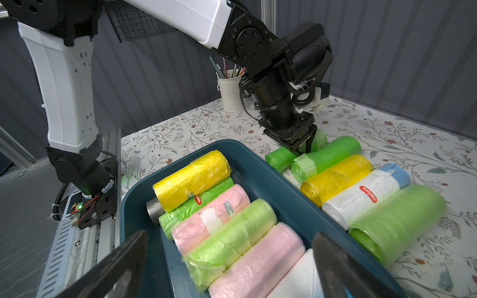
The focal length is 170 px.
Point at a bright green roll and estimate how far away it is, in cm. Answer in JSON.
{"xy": [312, 163], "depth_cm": 31.9}
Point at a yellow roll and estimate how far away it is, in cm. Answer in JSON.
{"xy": [209, 169], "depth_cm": 29.9}
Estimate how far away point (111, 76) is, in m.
0.603
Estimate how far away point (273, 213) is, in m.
0.260
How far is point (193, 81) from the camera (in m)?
0.739
